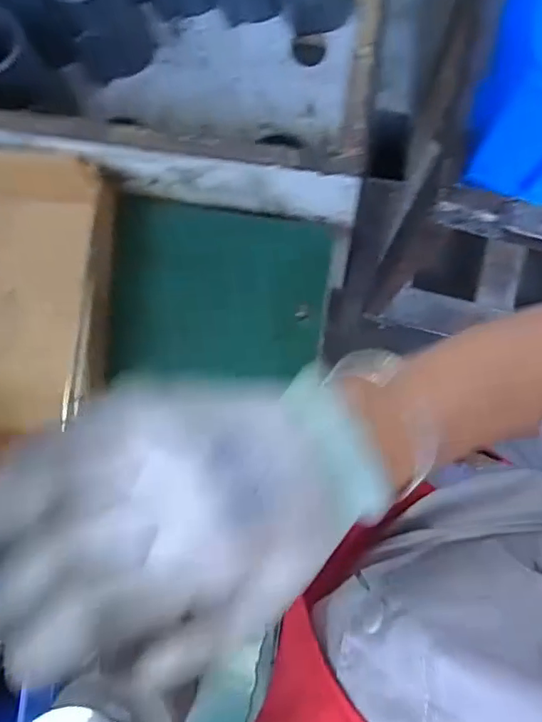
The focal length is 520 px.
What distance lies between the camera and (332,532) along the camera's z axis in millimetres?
187

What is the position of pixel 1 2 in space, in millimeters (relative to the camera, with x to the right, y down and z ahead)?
(-276, -369, 586)

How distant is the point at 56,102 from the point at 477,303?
76.1 centimetres

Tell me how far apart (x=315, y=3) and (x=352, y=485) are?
0.640 metres

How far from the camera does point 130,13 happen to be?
2.142 feet

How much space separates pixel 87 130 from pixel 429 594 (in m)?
0.362

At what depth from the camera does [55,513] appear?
0.163 meters

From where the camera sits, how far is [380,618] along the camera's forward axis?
208 millimetres

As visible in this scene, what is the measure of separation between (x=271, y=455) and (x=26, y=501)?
0.255 feet

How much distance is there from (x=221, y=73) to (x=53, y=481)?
66.0cm

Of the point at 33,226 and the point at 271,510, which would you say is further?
the point at 33,226

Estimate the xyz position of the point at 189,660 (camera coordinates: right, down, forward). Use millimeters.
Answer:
(-28, 104, 175)

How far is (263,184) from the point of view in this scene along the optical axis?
0.391 m

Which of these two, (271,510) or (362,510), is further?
(362,510)

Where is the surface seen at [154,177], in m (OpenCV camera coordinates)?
(-0.087, -0.139, 0.414)

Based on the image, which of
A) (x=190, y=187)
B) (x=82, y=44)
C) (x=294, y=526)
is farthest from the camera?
(x=82, y=44)

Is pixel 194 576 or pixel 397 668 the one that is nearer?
pixel 194 576

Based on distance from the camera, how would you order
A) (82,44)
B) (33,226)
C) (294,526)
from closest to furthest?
(294,526), (33,226), (82,44)

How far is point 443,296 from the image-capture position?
994 millimetres

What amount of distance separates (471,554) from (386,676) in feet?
0.226

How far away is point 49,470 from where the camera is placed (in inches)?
6.50

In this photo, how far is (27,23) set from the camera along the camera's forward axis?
0.612 m

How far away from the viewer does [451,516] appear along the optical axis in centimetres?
35.7
